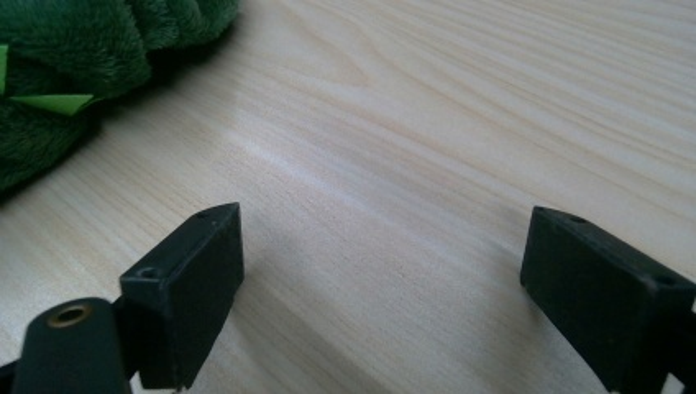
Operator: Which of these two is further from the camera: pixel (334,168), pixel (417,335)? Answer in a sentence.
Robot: Pixel (334,168) is further away.
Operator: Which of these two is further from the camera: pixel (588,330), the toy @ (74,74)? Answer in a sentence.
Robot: The toy @ (74,74) is further away.
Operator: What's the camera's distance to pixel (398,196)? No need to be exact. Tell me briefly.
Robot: Looks like 12 centimeters.
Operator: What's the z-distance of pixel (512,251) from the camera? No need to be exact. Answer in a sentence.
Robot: The depth is 11 centimeters.
